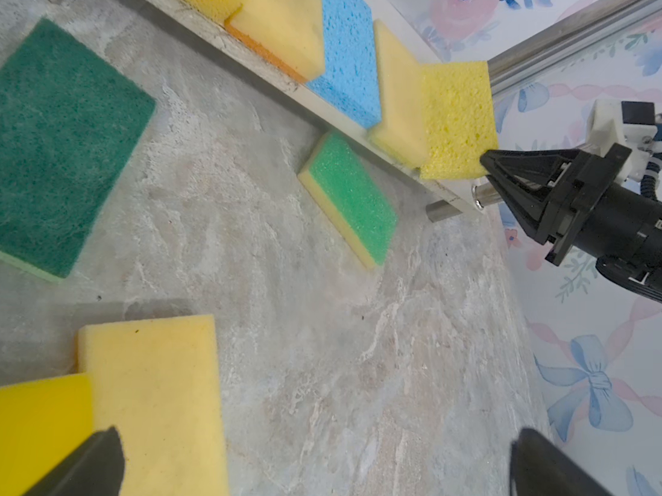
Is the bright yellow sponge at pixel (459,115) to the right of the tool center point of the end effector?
yep
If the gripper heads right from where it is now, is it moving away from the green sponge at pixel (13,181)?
yep
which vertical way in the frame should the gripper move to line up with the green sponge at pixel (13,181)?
up
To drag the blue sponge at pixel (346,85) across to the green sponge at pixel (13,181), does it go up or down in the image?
down
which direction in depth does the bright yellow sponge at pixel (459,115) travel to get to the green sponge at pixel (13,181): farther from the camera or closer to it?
closer
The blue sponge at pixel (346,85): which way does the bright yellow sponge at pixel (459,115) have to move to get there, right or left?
left
